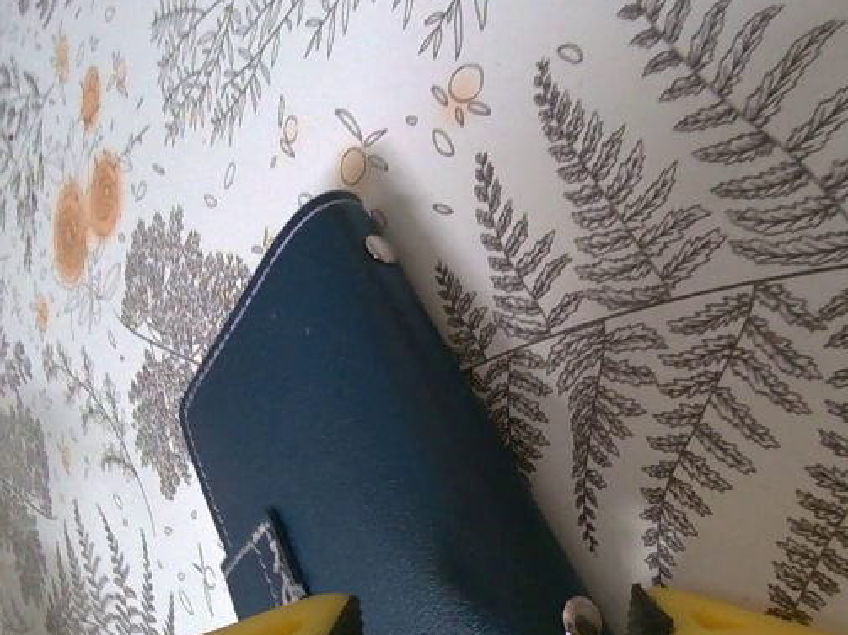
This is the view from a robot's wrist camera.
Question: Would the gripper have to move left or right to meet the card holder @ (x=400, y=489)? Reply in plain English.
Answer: Horizontally, the card holder @ (x=400, y=489) is offset from the gripper to the left.

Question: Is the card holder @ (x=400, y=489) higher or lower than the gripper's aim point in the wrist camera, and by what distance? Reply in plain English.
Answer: From the hand camera's perspective, the card holder @ (x=400, y=489) is offset from the gripper centerline by 0.008 m up.

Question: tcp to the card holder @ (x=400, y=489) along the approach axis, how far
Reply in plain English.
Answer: Projected onto the approach axis, the distance from the fingertips to the card holder @ (x=400, y=489) comes to 0.021 m.

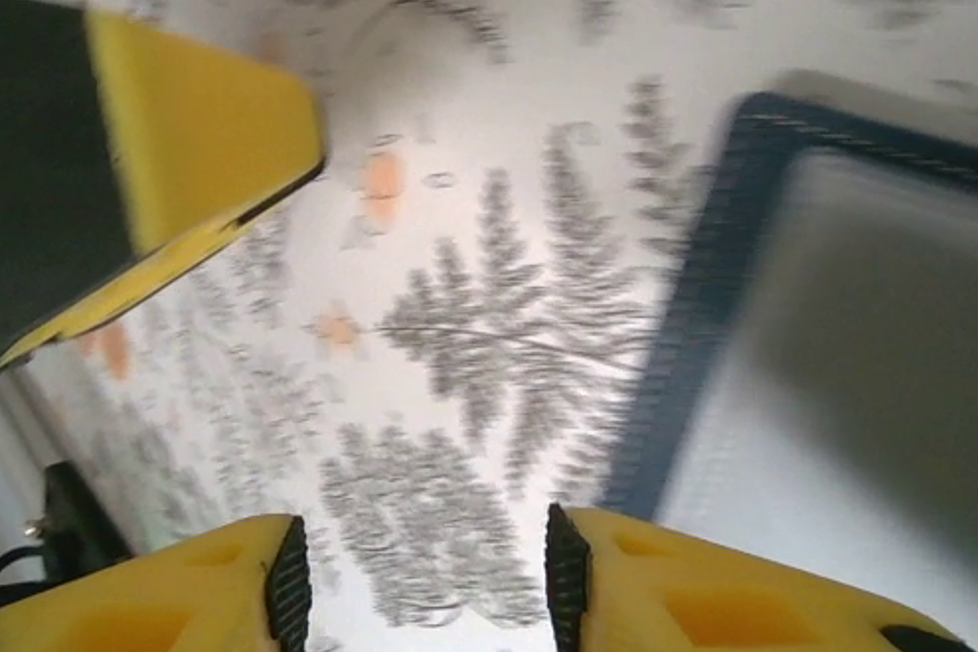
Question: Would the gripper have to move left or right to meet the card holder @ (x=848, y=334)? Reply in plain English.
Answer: Horizontally, the card holder @ (x=848, y=334) is offset from the gripper to the right.

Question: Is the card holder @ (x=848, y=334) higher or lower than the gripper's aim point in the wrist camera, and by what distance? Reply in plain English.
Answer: From the hand camera's perspective, the card holder @ (x=848, y=334) is offset from the gripper centerline by 0.013 m up.

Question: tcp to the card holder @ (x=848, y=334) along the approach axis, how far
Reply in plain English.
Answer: Projected onto the approach axis, the distance from the fingertips to the card holder @ (x=848, y=334) comes to 0.027 m.

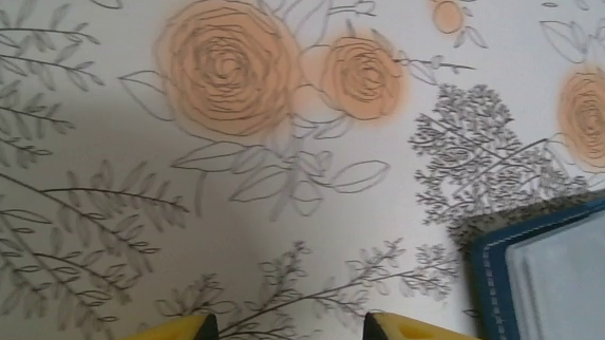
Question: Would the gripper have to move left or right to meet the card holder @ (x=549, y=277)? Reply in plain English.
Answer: Horizontally, the card holder @ (x=549, y=277) is offset from the gripper to the right.

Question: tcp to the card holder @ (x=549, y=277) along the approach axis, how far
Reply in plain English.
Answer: Projected onto the approach axis, the distance from the fingertips to the card holder @ (x=549, y=277) comes to 0.035 m.

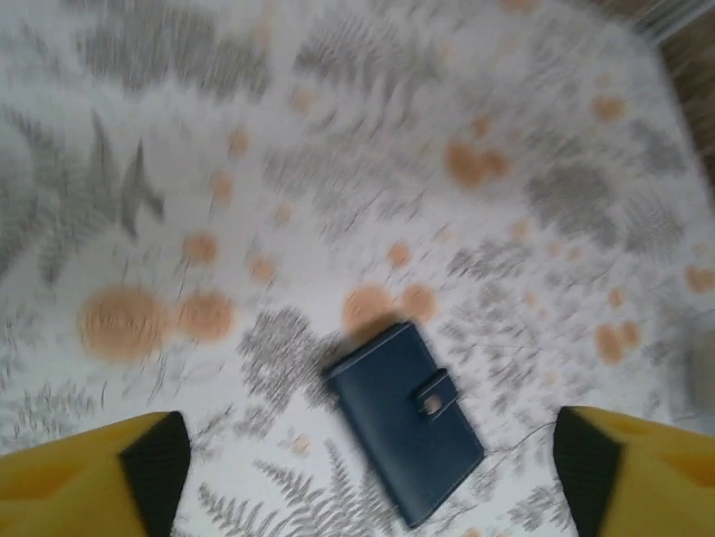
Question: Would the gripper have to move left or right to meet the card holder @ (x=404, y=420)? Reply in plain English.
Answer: Horizontally, the card holder @ (x=404, y=420) is offset from the gripper to the right.

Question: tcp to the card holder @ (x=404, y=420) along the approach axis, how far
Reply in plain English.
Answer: Projected onto the approach axis, the distance from the fingertips to the card holder @ (x=404, y=420) comes to 0.130 m.

